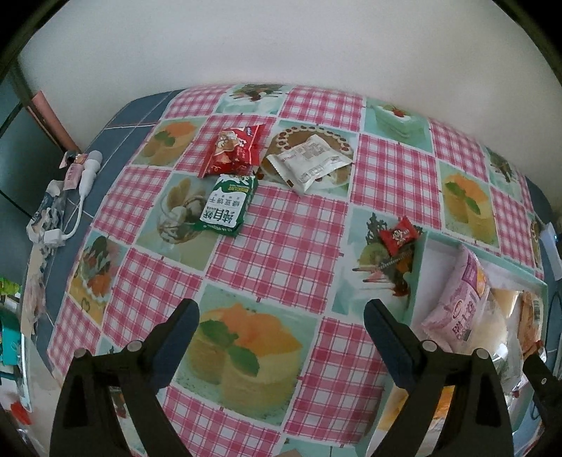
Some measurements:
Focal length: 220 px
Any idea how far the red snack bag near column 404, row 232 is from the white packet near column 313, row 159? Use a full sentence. The 3D distance between the red snack bag near column 404, row 232 and the white packet near column 313, row 159 comes to 12.9 cm.
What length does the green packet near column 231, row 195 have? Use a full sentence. A ruler laid along the green packet near column 231, row 195 would read about 6.4 cm.
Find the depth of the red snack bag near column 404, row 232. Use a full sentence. The camera sees the red snack bag near column 404, row 232 at a depth of 19.3 cm.
